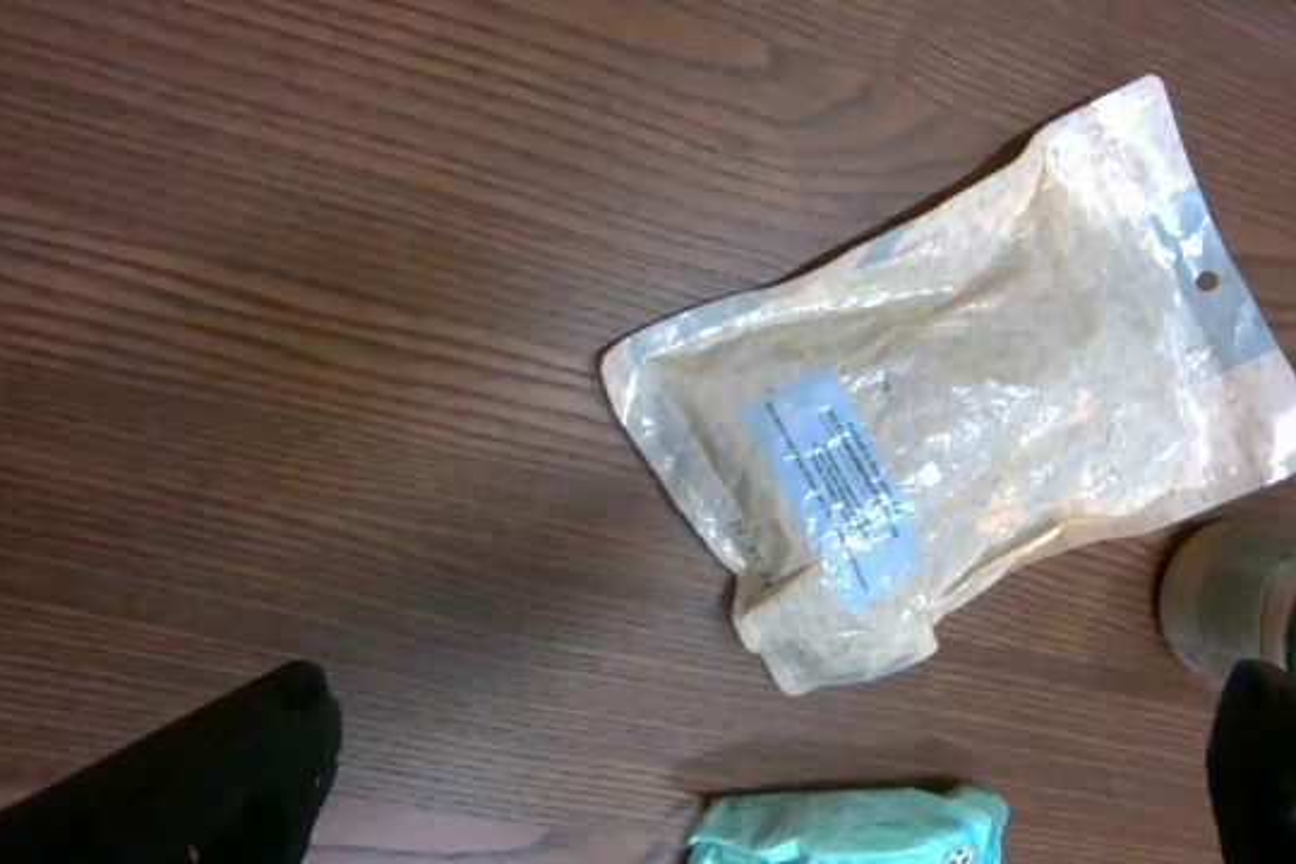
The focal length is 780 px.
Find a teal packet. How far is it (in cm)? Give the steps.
Location: (858, 826)
Edges: (699, 825), (1002, 825)
Apparent span = 1002 - 699 = 303 px
Real span: about 11.2 cm
Distance from the camera = focal length * real span / apparent span = 780 * 11.2 / 303 = 28.8 cm
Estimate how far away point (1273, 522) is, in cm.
33.2
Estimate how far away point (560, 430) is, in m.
0.264
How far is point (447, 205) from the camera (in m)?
0.252
